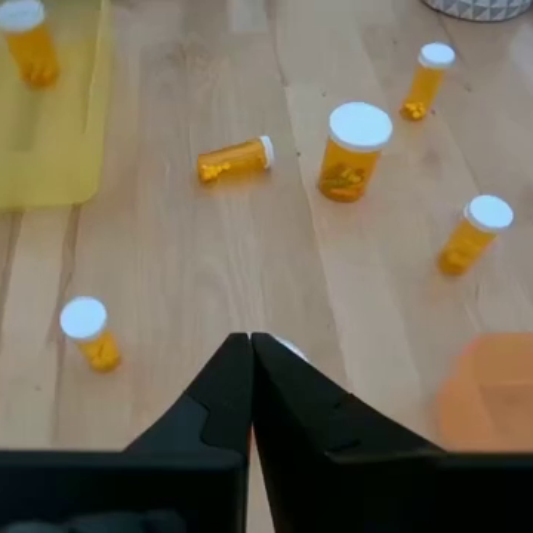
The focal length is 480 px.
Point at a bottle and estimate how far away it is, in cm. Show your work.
Location: (361, 125)
Edge pixels: (347, 201), (364, 105)
Size in pixels = sqrt((364 - 347)**2 + (201 - 105)**2) = 97 px
Actual size ~ 7.2 cm
Depth = focal length * actual size / size in pixels = 480 * 7.2 / 97 = 35.6 cm
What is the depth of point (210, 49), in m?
0.50
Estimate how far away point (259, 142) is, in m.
0.39
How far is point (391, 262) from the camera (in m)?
0.35
